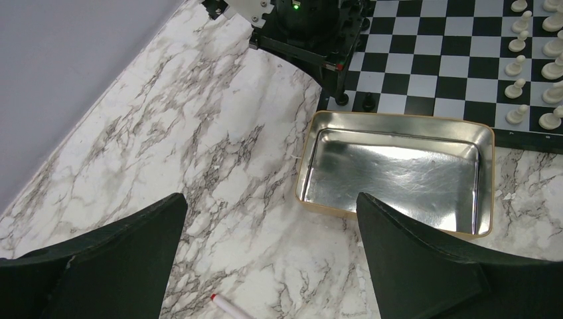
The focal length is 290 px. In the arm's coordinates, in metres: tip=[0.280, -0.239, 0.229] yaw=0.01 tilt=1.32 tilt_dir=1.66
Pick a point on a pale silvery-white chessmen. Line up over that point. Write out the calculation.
Pale silvery-white chessmen: at (512, 91)
Going straight down, the gripper lands at: (327, 252)
Offset right in the image ≈ 0.224 m
Offset up in the image ≈ 0.161 m
Image right, in the arm's axes = (cos(yaw), sin(yaw)) = (cos(0.01), sin(0.01)) = (1.000, 0.010)
Image up, in the arm's axes = (-sin(yaw), cos(yaw)) = (-0.010, 1.000)
Move = offset right × image right + offset up × image up = 0.224 × (1.000, 0.010) + 0.161 × (-0.010, 1.000) = (0.222, 0.163) m
Target = tip + move = (0.280, -0.239) + (0.222, 0.163) = (0.502, -0.076) m
Distance to move = √(0.222² + 0.163²) = 0.275 m
Lined up before moving (within 0.02 m)? 0.275 ≥ 0.02, so no
